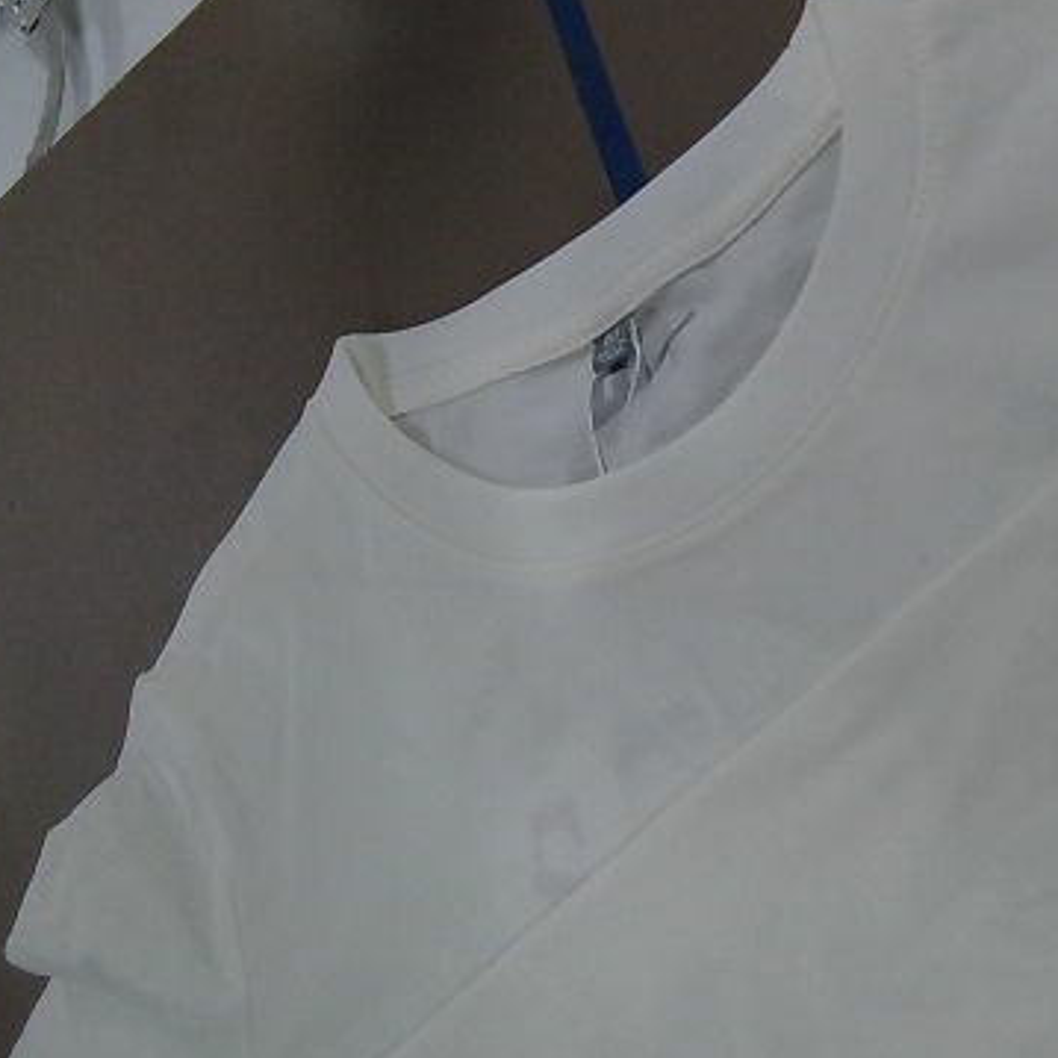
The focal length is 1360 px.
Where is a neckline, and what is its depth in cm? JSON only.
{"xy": [847, 81], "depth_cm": 32.8}
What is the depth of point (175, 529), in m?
0.45
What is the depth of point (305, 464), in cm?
41.7
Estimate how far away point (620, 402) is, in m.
0.36
